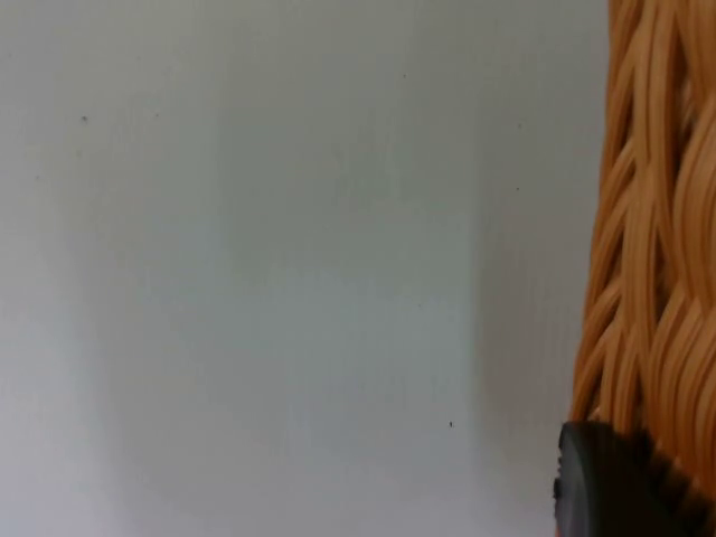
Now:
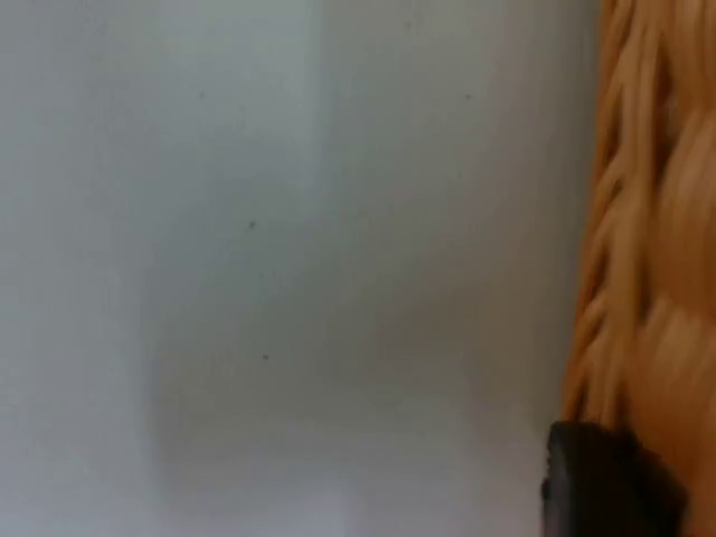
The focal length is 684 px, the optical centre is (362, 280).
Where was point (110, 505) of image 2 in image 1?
[457, 263]
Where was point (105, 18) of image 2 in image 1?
[481, 30]
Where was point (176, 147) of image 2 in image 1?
[500, 89]
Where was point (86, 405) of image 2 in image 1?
[453, 211]
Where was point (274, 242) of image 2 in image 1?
[534, 137]
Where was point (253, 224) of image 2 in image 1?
[526, 128]
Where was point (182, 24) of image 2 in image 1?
[509, 33]
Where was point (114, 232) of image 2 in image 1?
[473, 128]
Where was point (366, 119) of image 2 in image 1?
[577, 79]
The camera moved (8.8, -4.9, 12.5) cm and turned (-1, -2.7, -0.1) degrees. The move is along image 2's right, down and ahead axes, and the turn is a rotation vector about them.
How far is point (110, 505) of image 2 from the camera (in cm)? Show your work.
Same point in image 1: (457, 263)
Lens distortion: small
Corrected for the turn = (457, 263) rotated by (1, 2.7, 0.1) degrees = (490, 251)
Disparity in x = 490 - 110 = 380 px
Pixels from centre = 490 - 362 = 128 px
Depth = (focal length × move right - pixels from centre × move ahead) / disparity = (684 × 8.8 - 128 × 12.5) / 380 = (6019.2 - 1600) / 380 = 4419.2 / 380 = 11.6 cm
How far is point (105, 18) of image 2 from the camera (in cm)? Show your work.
Same point in image 1: (481, 30)
Lens distortion: small
Corrected for the turn = (481, 30) rotated by (1, 2.7, 0.1) degrees = (516, 14)
Disparity in x = 516 - 105 = 411 px
Pixels from centre = 516 - 362 = 154 px
Depth = (focal length × move right - pixels from centre × move ahead) / disparity = (684 × 8.8 - 154 × 12.5) / 411 = (6019.2 - 1925) / 411 = 4094.2 / 411 = 10.0 cm
